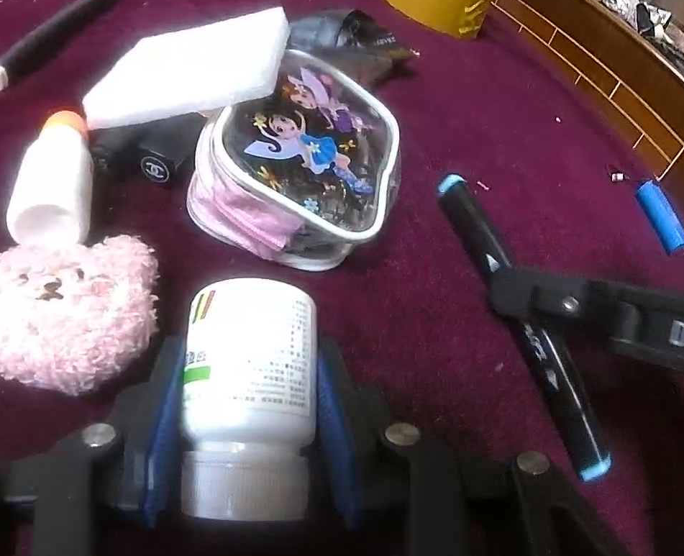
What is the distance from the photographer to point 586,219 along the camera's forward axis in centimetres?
26.2

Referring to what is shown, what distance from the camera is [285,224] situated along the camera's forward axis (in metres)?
0.139

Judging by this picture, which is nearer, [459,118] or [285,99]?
[285,99]

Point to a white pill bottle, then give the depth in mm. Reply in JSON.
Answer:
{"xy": [250, 368], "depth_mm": 95}

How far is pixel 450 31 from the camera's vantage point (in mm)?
379

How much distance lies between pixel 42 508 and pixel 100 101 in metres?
0.146

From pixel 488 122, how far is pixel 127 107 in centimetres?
23.8

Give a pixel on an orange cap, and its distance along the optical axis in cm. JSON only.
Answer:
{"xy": [65, 122], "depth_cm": 13.4}

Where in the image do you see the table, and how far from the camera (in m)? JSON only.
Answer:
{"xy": [504, 95], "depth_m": 0.331}

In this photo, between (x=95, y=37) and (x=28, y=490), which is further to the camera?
(x=95, y=37)

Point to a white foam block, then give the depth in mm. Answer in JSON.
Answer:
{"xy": [191, 66], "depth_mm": 150}

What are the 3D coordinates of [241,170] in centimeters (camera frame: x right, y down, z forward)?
(-3.1, -3.4, 13.2)

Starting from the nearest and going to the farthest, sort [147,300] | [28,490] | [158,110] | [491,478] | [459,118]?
1. [28,490]
2. [491,478]
3. [147,300]
4. [158,110]
5. [459,118]

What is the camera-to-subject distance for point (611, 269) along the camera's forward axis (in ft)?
0.792

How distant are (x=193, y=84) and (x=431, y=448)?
0.462 ft

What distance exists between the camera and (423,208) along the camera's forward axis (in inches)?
8.07

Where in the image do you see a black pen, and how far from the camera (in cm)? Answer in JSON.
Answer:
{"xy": [55, 37], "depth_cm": 18.0}

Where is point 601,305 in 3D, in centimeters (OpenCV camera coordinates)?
(8.3, 1.0, 12.3)

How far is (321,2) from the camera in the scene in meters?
0.325

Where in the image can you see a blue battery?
[662, 217]

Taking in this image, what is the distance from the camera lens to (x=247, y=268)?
0.152 metres

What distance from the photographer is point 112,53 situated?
0.648 feet

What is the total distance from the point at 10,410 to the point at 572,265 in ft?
0.859
